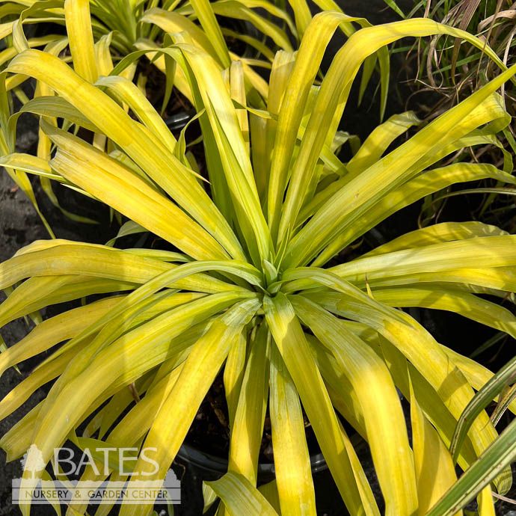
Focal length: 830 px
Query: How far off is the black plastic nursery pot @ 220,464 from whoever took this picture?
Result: ~138cm.
